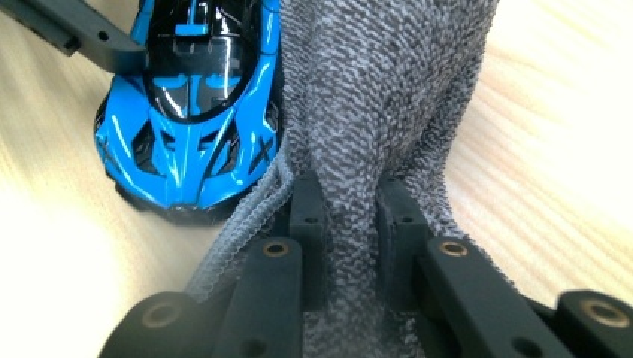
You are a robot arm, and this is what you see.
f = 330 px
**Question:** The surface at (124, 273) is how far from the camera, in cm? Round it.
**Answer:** 12 cm

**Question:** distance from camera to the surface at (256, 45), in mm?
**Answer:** 125 mm

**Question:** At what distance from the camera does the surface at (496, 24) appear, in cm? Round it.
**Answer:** 16 cm

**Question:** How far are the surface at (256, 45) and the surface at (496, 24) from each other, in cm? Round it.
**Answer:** 12 cm

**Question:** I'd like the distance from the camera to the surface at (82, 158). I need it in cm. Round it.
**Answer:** 14 cm

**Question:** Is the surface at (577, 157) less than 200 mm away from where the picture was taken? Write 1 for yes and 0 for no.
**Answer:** 1

